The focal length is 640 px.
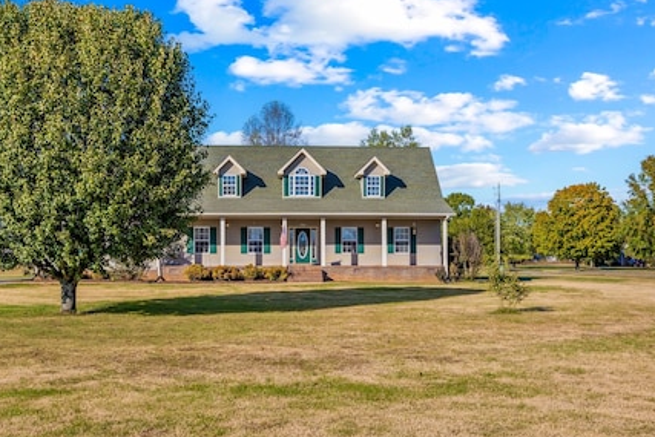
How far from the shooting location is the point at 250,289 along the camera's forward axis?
31.7 m

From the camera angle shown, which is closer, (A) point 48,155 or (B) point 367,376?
(B) point 367,376

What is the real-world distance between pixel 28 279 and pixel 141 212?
27.3m

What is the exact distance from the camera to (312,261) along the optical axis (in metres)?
40.1

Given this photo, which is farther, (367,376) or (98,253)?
(98,253)

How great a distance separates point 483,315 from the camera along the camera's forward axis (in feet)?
61.8

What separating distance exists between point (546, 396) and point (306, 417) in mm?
3253

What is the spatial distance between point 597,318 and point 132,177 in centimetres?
1365

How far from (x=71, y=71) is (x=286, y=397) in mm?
13480

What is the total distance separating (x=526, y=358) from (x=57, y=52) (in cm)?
1486

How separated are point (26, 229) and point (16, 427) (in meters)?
11.5

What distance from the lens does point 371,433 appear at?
6405 millimetres

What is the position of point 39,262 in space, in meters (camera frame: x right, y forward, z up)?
(-8.23, 18.02, -1.28)

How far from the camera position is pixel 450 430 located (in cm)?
651

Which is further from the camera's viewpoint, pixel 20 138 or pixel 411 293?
pixel 411 293

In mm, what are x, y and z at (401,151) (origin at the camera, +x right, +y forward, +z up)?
(5085, 44714, 4624)

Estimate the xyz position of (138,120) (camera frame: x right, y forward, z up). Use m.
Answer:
(-5.44, 18.51, 2.81)

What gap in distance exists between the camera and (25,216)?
16843mm

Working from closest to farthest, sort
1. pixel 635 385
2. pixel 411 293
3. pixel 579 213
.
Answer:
pixel 635 385 → pixel 411 293 → pixel 579 213

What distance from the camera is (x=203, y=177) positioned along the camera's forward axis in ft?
66.2

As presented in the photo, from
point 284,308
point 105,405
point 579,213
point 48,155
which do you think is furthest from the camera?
point 579,213

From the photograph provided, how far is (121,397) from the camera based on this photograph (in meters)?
7.93

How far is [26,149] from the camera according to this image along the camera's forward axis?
1722 centimetres
